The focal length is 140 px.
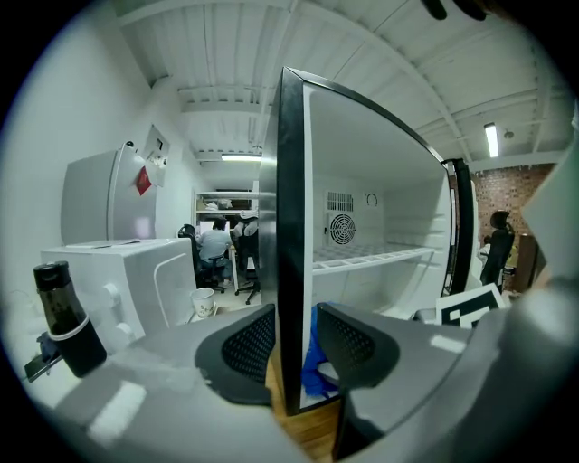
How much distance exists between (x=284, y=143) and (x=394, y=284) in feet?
1.561

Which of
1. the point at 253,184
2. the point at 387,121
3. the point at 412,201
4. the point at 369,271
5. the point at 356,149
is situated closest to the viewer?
the point at 387,121

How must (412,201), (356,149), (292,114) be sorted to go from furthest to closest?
(412,201)
(356,149)
(292,114)

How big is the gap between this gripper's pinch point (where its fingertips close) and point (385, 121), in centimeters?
24.0

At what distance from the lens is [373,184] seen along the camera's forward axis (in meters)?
0.372

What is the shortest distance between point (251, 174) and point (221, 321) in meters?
4.033

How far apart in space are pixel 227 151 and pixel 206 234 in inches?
86.95

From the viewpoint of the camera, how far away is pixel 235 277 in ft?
7.006

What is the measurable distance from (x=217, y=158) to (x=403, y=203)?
3.843m

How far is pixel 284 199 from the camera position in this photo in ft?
0.318

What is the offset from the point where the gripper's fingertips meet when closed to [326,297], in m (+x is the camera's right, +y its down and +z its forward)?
(0.081, 0.120, 0.252)

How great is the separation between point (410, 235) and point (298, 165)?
393 mm

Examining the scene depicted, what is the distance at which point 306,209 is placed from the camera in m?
0.102

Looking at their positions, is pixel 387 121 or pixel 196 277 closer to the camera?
pixel 387 121

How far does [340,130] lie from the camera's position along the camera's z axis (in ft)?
0.521

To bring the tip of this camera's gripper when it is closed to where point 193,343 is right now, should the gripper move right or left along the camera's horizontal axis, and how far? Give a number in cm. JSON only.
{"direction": "left", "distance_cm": 5.2}

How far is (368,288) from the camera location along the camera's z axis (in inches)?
16.10

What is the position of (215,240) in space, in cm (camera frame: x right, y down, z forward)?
(-136.2, 7.8, 217.2)

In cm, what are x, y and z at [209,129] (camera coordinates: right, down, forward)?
(-164.0, -204.7, 199.1)

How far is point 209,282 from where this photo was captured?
2.156 metres

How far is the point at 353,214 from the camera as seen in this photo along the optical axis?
37.0 cm

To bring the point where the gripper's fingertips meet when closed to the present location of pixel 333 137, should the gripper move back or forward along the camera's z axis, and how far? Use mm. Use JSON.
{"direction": "forward", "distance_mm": 67}

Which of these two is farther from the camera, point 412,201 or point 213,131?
point 213,131

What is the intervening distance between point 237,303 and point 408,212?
2220mm

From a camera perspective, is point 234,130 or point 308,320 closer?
point 308,320

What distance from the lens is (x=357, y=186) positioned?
1.216ft

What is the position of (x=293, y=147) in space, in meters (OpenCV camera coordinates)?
(-0.001, -0.069, 0.096)
